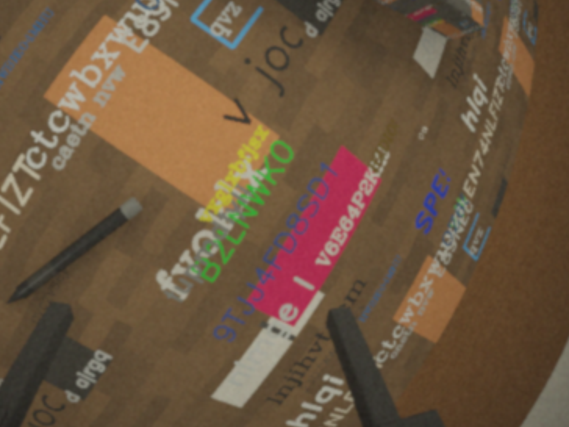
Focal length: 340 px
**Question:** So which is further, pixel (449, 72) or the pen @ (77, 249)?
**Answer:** pixel (449, 72)

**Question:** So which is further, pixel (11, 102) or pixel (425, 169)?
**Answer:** pixel (425, 169)

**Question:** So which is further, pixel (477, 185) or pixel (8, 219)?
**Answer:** pixel (477, 185)

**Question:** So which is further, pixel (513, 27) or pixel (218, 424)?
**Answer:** pixel (513, 27)

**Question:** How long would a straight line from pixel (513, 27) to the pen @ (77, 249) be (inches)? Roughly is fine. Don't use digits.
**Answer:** twenty inches

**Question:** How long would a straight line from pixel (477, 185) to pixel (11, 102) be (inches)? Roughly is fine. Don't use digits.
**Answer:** fifteen inches

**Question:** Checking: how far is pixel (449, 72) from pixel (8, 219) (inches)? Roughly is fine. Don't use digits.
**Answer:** fourteen inches

